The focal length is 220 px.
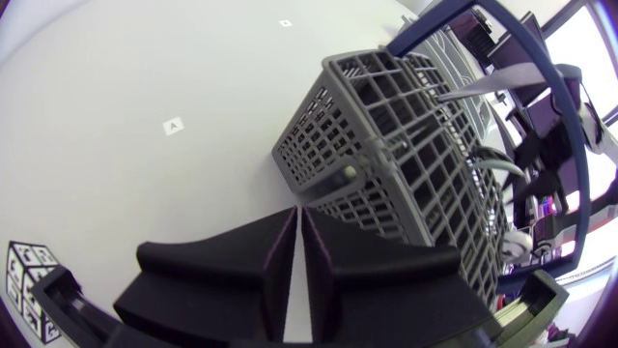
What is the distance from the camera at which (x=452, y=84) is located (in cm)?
37.8

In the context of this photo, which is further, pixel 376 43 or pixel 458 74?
pixel 458 74

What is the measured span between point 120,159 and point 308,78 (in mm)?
231

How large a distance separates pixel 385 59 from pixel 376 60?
14 millimetres

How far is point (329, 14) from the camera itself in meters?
0.359

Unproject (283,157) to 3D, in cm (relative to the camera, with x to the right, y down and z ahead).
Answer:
(-1.4, -0.1, 19.3)

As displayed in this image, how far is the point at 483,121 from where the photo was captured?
49.8 centimetres

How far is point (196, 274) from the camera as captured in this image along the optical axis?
0.133 feet

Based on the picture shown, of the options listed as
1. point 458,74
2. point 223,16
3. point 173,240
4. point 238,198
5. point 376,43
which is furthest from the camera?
point 458,74

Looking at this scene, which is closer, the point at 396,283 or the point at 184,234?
the point at 396,283

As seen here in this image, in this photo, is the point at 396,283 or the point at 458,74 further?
the point at 458,74

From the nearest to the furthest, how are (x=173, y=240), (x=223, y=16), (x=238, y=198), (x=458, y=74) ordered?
(x=173, y=240) < (x=238, y=198) < (x=223, y=16) < (x=458, y=74)

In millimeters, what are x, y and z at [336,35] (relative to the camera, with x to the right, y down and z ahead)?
(63, -212, 333)

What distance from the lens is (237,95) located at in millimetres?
217

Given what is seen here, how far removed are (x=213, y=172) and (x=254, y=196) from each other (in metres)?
0.042

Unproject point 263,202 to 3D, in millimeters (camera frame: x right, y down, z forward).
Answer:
(-32, 39, 188)

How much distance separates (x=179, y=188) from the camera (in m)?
0.163

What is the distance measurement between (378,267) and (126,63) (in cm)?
28.9

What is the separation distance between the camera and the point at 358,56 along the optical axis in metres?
0.110

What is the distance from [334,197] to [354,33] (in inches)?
13.82

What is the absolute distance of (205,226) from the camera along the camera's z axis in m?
0.161

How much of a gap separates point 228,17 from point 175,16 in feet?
0.263

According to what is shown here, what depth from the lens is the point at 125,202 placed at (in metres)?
0.139
